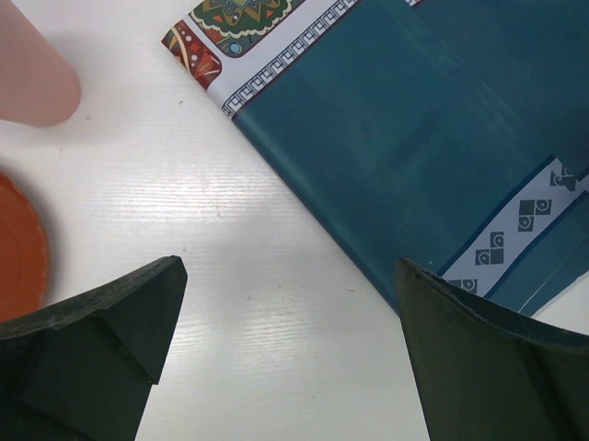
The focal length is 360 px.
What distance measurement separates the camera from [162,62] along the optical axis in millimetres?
300

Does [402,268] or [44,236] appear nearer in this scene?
[402,268]

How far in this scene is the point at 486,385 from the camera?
0.075m

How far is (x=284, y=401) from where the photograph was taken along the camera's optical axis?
32.1cm

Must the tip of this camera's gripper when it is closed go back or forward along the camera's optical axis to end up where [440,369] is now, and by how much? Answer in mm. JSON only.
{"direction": "back", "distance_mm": 50}

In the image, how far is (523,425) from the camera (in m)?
0.066

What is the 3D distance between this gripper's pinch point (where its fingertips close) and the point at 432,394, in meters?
0.071

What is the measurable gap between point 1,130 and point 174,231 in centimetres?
15.8

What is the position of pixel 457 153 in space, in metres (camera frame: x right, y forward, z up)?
(0.147, 0.330, 0.065)

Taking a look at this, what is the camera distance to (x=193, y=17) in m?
0.297

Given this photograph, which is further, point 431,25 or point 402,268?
point 431,25

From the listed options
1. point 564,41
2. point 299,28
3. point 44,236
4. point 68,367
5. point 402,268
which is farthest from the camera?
point 564,41

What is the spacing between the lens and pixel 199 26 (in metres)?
0.297

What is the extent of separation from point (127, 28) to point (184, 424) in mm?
342

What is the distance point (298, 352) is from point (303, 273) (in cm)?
7.1

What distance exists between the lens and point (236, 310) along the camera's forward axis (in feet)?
1.028

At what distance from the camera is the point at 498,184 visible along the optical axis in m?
0.336

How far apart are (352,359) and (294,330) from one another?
0.197 feet

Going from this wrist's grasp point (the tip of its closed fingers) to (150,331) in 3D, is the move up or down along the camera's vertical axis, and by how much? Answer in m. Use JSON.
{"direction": "down", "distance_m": 0.019}

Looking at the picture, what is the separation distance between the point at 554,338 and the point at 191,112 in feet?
0.976

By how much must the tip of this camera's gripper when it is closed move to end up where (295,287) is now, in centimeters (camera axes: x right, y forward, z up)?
(0.2, 16.9, -4.0)

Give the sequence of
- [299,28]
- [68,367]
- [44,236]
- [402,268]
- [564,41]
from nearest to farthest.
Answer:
1. [68,367]
2. [402,268]
3. [44,236]
4. [299,28]
5. [564,41]

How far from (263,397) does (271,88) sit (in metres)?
0.271

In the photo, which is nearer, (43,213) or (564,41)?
(43,213)

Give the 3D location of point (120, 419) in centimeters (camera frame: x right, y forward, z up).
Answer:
(-5.0, 9.9, -5.5)

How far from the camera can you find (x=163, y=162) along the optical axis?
0.302 metres

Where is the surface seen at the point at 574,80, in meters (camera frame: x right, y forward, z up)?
(0.266, 0.343, 0.138)
